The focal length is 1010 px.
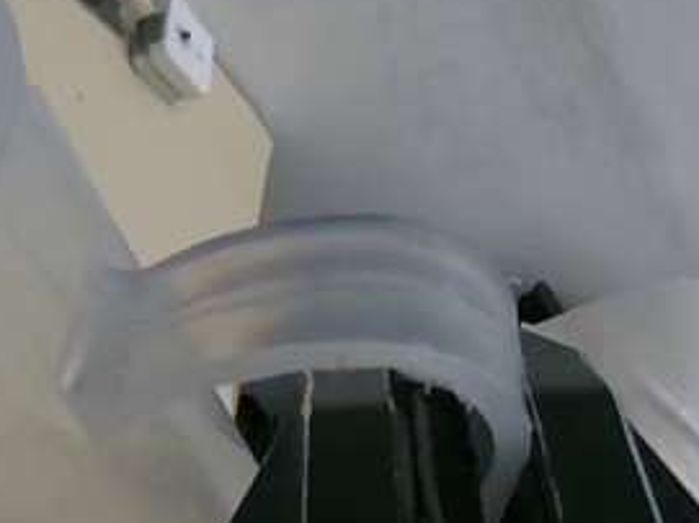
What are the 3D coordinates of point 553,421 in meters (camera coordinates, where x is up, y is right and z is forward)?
(-0.011, 0.014, 0.070)

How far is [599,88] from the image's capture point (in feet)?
2.302

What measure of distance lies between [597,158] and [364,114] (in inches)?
6.86

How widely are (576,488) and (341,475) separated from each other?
1.5cm

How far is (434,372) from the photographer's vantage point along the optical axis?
2.85 inches

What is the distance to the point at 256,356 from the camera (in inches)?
2.96

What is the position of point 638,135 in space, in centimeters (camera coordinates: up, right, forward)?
(9.0, 20.8, 72.8)

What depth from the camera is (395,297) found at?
0.076 m

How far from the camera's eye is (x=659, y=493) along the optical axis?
66 millimetres

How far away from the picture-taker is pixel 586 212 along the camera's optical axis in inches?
30.68

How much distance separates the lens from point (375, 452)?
2.61 inches

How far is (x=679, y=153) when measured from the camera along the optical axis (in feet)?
2.417

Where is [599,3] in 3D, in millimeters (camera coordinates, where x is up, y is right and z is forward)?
(165, 161, 652)

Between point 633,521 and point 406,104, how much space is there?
26.61 inches

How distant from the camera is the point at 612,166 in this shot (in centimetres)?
74.8
